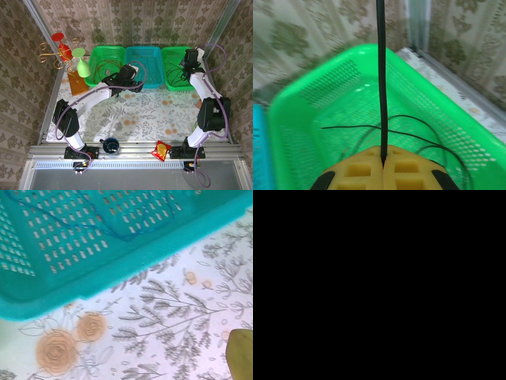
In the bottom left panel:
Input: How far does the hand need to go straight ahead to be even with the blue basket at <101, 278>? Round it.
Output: 8cm along the approach axis.
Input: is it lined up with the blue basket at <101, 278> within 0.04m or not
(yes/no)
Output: Yes.
